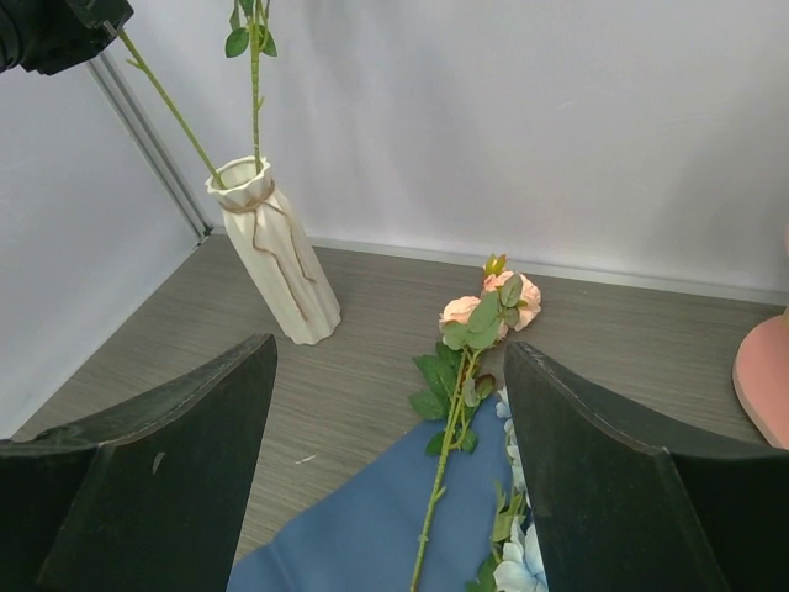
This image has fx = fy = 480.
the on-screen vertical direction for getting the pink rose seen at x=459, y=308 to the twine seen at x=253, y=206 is up
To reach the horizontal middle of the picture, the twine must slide right.
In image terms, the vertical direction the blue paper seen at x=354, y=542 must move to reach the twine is up.
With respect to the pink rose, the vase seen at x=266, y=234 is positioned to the left in the frame.
